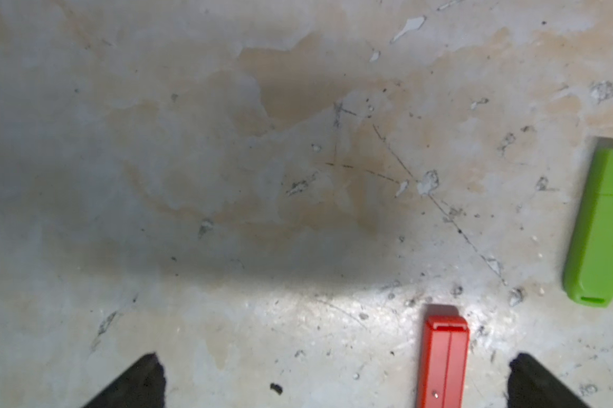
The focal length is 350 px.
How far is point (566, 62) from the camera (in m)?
0.136
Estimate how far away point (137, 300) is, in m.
0.137
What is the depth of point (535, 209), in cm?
14.2
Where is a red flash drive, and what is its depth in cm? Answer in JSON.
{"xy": [444, 330], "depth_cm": 13.8}
